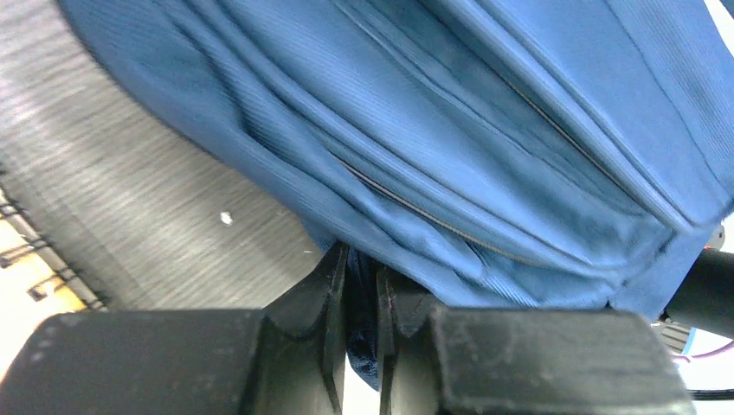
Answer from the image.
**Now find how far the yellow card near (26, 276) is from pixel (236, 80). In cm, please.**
8.7 cm

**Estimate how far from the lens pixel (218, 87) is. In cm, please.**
12.5 cm

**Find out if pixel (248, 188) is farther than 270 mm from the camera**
no

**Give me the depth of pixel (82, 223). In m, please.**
0.125 m

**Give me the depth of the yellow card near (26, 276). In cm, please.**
11.1 cm

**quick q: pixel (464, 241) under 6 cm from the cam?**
no

